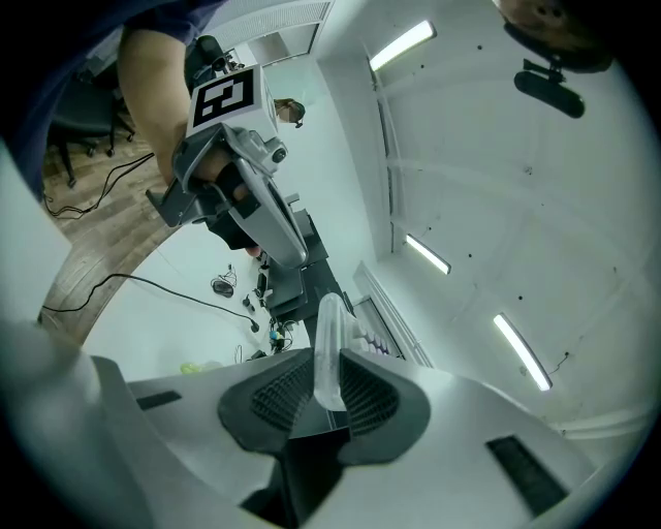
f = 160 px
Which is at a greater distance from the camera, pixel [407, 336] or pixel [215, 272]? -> pixel [407, 336]
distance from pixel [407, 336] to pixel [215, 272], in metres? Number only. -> 3.38
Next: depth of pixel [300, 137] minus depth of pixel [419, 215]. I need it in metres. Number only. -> -0.80
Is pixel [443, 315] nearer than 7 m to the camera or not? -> yes
